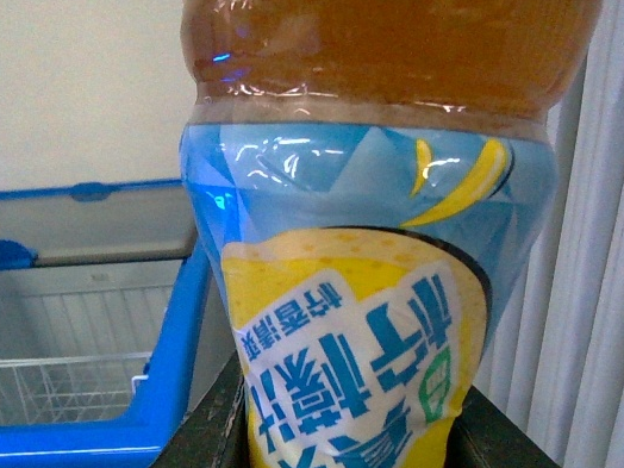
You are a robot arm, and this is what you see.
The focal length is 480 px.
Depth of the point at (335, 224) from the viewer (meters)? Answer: The point at (335, 224) sits about 0.061 meters away.
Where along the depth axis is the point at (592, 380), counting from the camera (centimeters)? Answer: 44.9 centimeters, roughly.
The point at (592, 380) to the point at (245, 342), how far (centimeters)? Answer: Around 48.4 centimeters, point to point.
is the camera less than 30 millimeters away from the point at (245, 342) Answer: nope
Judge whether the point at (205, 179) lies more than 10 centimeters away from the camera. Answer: nope
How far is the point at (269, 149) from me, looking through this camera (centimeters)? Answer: Looks like 6.1 centimeters.
